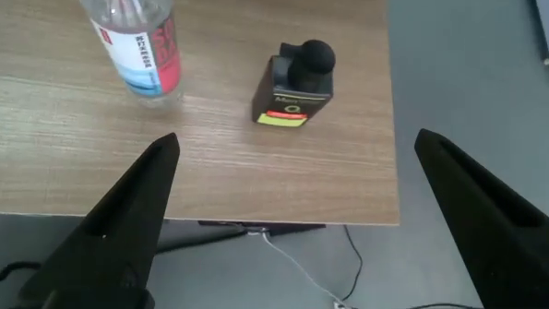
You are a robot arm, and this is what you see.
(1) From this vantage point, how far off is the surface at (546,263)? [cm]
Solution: 6.8
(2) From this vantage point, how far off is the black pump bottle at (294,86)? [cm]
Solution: 27.8
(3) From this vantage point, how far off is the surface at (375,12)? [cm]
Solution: 46.1
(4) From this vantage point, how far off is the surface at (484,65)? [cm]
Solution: 145.4
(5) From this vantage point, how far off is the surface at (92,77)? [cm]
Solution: 33.0
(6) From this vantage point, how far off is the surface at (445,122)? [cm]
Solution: 134.1
